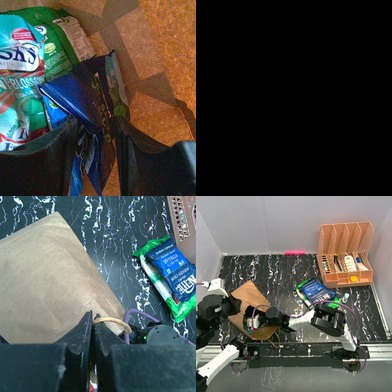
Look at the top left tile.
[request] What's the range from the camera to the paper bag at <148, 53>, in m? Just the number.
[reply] 0.226
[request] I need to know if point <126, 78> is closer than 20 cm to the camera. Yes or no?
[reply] No.
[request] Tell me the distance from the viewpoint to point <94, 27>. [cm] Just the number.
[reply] 23.4
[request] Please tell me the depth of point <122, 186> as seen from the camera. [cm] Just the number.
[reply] 9.3
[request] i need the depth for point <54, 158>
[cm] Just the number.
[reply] 6.6
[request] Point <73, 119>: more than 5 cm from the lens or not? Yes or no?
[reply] Yes.
